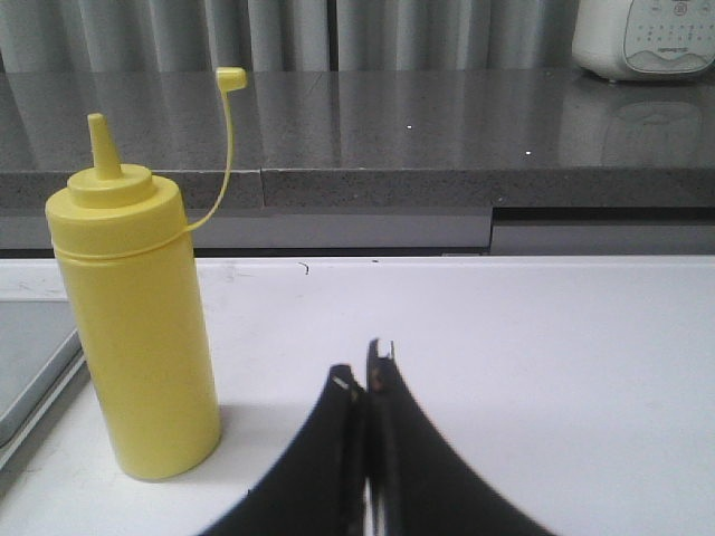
my fingertips and the bottle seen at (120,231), less than 8 centimeters apart?
(A) Yes (B) No
(B) No
